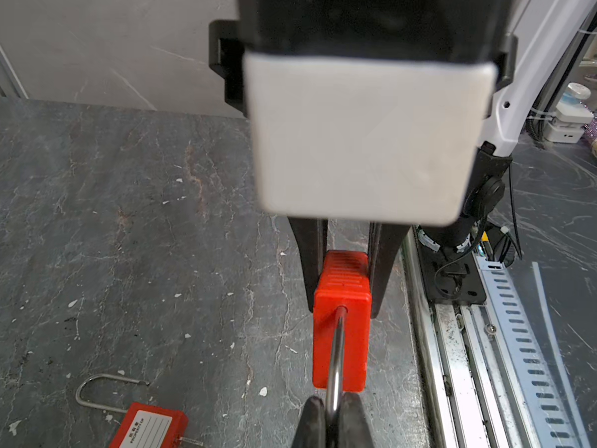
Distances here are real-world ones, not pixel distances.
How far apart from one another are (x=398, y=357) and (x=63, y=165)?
541 mm

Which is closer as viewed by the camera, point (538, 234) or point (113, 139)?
point (538, 234)

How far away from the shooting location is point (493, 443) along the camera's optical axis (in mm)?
283

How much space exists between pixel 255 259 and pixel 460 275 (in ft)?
0.821

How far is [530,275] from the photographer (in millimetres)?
401

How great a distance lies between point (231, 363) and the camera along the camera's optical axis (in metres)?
0.334

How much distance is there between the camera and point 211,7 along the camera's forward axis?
1.999 feet

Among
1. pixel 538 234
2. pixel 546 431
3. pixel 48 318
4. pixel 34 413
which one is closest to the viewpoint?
pixel 546 431

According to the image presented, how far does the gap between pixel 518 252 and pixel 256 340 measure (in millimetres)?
353

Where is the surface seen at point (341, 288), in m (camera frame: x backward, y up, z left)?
(-0.121, -0.022, -0.016)

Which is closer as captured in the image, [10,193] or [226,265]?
[226,265]

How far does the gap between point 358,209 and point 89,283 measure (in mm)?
428

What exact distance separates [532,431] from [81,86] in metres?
0.879

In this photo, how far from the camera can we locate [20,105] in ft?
2.161

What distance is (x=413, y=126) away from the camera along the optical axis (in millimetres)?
40

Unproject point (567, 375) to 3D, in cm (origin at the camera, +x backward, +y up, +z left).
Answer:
(-31.5, -14.6, -27.7)

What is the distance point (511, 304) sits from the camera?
1.219 ft

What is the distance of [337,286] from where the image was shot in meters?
0.124

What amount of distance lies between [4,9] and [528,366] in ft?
3.067

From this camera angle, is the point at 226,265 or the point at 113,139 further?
the point at 113,139

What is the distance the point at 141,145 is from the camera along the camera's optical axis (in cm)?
58.5

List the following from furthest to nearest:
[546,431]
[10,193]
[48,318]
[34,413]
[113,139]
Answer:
1. [113,139]
2. [10,193]
3. [48,318]
4. [34,413]
5. [546,431]

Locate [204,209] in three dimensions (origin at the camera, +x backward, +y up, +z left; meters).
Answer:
(-0.482, 0.019, 0.127)
